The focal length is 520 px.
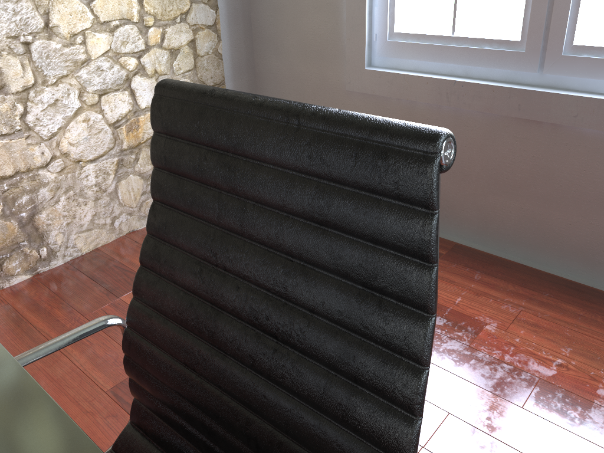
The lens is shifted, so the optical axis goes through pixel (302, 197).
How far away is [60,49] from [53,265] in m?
0.89

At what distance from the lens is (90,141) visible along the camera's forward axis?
2210 millimetres

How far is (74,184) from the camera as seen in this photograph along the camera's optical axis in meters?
2.20

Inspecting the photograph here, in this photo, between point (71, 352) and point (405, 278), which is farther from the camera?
point (71, 352)

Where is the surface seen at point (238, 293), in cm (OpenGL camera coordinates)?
(-8, -12, -65)

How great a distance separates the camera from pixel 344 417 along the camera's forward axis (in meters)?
0.55

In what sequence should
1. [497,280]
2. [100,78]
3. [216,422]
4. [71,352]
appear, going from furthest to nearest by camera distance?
[100,78], [497,280], [71,352], [216,422]

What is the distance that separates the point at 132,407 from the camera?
0.87 meters

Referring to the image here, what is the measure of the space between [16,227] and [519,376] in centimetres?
189

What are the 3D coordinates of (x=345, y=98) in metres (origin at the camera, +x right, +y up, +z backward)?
(0.21, 0.47, -2.50)

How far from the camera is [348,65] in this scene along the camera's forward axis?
95.0 inches

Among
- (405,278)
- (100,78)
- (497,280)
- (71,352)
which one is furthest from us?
(100,78)

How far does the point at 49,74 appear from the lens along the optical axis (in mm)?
2007

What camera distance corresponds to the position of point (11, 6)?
1.85m

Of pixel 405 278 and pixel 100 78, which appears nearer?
pixel 405 278

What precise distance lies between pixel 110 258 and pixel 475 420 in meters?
1.59

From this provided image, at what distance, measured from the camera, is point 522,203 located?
82.2 inches

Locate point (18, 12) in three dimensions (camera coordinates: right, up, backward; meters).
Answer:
(-1.02, 0.66, -1.88)

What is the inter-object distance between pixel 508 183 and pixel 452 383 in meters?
0.91

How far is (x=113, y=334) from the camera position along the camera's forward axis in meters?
1.81

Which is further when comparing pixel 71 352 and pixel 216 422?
pixel 71 352

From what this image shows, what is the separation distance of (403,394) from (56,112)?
6.43 ft

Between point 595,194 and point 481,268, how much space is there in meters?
0.49
